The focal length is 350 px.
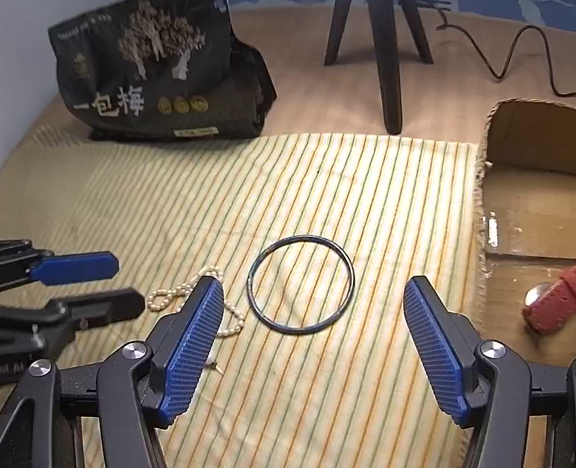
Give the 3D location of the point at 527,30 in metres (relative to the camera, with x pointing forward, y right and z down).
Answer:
(0.306, 0.306, -0.252)

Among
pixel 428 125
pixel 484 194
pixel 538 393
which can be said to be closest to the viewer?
pixel 538 393

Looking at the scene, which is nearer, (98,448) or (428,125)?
(98,448)

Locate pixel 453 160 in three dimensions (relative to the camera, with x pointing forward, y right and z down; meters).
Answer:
(0.240, 0.127, -0.055)

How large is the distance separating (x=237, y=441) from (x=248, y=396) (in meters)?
0.031

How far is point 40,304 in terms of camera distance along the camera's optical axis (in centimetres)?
26.2

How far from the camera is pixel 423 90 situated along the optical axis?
0.292m

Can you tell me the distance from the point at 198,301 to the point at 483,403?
84mm

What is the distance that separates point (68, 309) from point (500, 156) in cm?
28.6

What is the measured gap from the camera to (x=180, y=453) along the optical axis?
182mm

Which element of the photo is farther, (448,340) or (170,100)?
(170,100)

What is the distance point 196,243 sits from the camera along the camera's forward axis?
0.257 m

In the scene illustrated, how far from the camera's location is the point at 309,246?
235 millimetres

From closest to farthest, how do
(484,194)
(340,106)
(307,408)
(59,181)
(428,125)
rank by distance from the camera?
(307,408), (484,194), (428,125), (340,106), (59,181)

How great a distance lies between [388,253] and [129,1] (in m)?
0.282

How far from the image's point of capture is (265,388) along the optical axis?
19.4 centimetres

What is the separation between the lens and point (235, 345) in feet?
0.695

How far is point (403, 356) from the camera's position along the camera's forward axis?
184 millimetres

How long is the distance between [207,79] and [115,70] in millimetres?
114

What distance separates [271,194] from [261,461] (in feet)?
0.615

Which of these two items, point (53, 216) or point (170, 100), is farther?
point (53, 216)

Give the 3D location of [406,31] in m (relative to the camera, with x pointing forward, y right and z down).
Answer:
(0.345, 0.141, -0.239)

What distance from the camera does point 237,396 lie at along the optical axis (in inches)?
7.70
